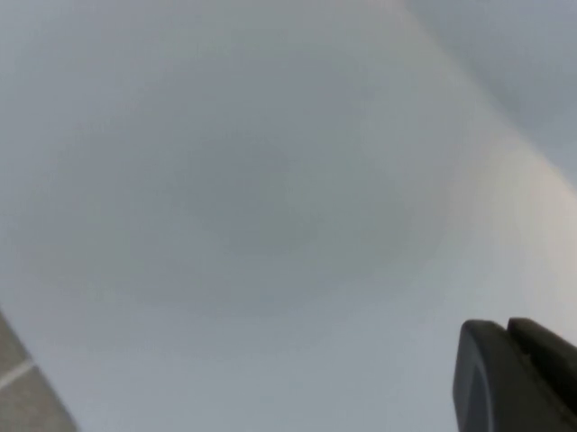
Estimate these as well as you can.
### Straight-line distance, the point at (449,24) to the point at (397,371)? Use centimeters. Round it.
Estimated: 16 centimeters.

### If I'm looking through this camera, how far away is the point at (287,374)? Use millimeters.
Around 257 millimeters.

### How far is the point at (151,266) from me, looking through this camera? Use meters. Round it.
Its depth is about 0.28 meters.

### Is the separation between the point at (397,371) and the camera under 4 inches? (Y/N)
N

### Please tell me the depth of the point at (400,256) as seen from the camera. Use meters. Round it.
That's 0.24 meters.

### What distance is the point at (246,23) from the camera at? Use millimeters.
Its depth is about 257 millimeters.

